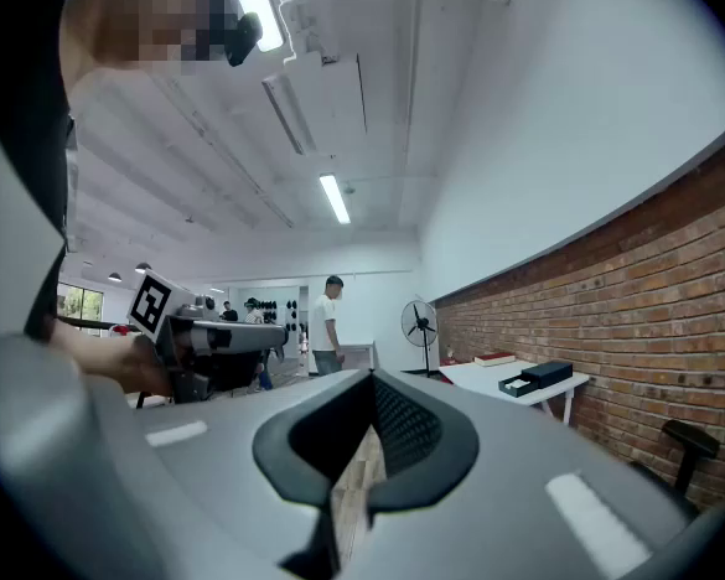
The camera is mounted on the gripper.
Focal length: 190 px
Input: Camera-wise, the surface at (391, 303) or the box at (532, 376), which is closer?
Output: the box at (532, 376)
Input: Tell which is farther away: the surface at (373, 172) or the surface at (414, 269).
Output: the surface at (414, 269)
Input: Say the depth of the surface at (404, 228). Give it in m.
Output: 3.88 metres
